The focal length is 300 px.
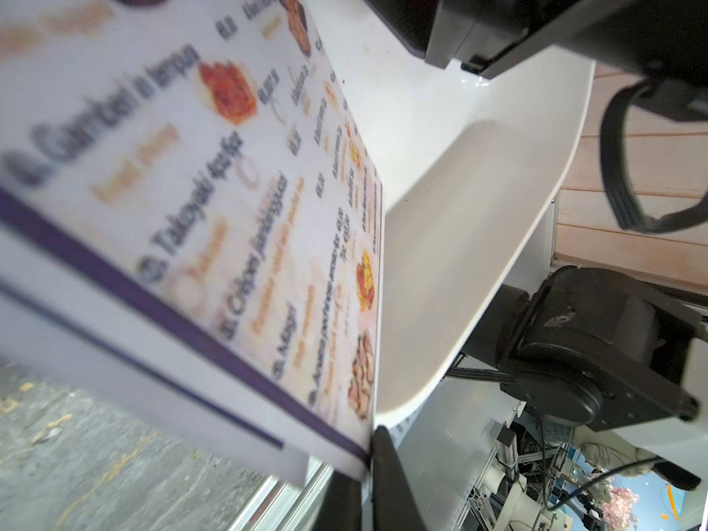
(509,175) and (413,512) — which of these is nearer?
(413,512)

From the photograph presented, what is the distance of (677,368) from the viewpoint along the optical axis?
0.524 ft

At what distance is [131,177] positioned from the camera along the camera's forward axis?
0.04 metres

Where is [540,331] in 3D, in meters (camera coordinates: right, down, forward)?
(0.120, 0.040, 0.184)

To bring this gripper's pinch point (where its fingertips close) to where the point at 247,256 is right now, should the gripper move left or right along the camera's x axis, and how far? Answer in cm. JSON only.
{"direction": "left", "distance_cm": 2.6}

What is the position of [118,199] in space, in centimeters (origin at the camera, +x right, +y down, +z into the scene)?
(-3.2, -0.8, 4.2)

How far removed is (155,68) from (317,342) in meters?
0.06

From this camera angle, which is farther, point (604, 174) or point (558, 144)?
point (558, 144)

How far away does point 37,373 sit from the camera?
0.10 m

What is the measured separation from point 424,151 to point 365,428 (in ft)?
0.55

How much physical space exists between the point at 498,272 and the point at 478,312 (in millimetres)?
26

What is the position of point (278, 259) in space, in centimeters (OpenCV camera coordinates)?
(-1.7, -0.1, 6.8)

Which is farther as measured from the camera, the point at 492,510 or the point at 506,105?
the point at 492,510

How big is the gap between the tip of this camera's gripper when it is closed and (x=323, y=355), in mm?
37

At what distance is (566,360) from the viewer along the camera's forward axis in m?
0.17

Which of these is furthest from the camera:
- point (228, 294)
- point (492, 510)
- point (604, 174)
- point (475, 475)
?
point (492, 510)

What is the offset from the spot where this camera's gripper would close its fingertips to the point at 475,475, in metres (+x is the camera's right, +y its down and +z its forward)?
(0.213, 0.298, 0.418)

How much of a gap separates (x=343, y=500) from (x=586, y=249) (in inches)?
21.73

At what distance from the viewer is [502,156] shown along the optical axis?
0.21 metres

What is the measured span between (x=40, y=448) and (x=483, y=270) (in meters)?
0.19

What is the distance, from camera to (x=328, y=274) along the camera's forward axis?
8.8 centimetres

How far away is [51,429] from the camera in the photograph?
105 mm

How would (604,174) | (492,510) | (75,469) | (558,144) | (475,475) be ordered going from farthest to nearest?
(492,510) → (475,475) → (558,144) → (75,469) → (604,174)

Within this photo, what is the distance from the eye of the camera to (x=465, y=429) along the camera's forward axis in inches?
15.82

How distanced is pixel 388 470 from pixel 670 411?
0.586 ft

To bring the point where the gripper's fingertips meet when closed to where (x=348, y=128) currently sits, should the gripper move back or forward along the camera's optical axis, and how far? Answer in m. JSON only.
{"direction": "forward", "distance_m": 0.036}

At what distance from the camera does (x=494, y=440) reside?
54.3cm
